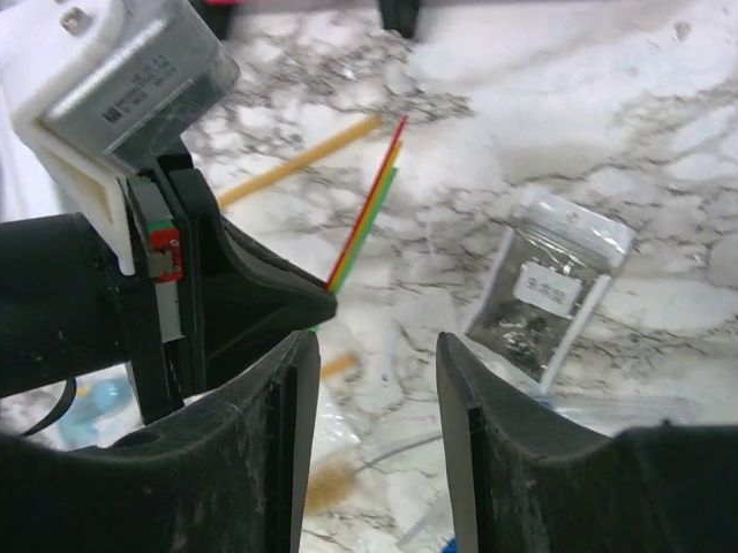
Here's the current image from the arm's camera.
Between the surface at column 532, row 159 and the surface at column 300, row 391, which is further from where the shot was taken?
A. the surface at column 532, row 159
B. the surface at column 300, row 391
Answer: A.
Quick check: how far is the surface at column 498, row 388 from the surface at column 532, row 159?
A. 19.5 cm
B. 28.5 cm
C. 13.4 cm
Answer: A.
Identify whichever of the surface at column 119, row 219 and the surface at column 240, row 240 lies farther from the camera.
A. the surface at column 240, row 240
B. the surface at column 119, row 219
Answer: A.
Looking at this photo, what's the depth of the surface at column 498, row 388?
A. 9.6 cm
B. 18.8 cm
Answer: A.
How far does the surface at column 729, row 332 lie from the point of view of this shot?
A. 30.7 cm
B. 21.9 cm
Answer: B.
What is the depth value of the surface at column 306, row 135?
A. 17.0 cm
B. 34.1 cm
C. 4.3 cm
D. 8.5 cm
Answer: B.
Any idea how far the surface at column 300, row 391 is from the surface at column 729, row 332?
A. 20.2 cm
B. 28.4 cm
Answer: A.
